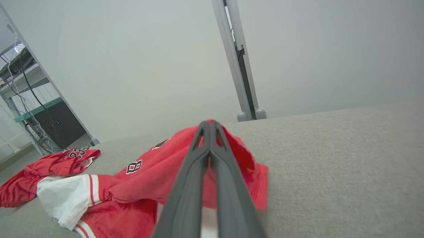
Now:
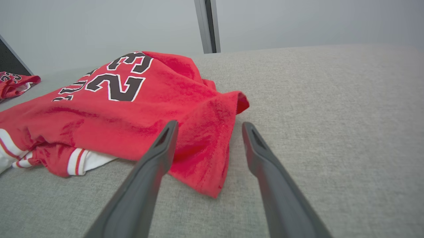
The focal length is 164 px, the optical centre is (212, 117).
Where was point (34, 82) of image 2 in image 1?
[95, 156]
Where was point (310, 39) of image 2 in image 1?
[355, 88]
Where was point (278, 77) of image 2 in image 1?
[345, 165]
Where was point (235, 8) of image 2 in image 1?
[269, 70]
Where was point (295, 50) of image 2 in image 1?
[351, 118]
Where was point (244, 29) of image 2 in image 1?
[281, 86]
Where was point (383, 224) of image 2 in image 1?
out of view
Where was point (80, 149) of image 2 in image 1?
out of view
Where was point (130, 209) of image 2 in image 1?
on the gripper
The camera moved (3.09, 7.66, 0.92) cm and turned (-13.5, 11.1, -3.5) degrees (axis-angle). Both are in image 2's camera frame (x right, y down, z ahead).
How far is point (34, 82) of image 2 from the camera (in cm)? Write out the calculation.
Same point in image 1: (95, 156)
Lens distortion: too large to triangulate
Depth by eye ≈ 40.6 cm
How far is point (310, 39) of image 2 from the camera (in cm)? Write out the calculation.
Same point in image 1: (355, 88)
Lens distortion: too large to triangulate
Depth by eye ≈ 57.5 cm
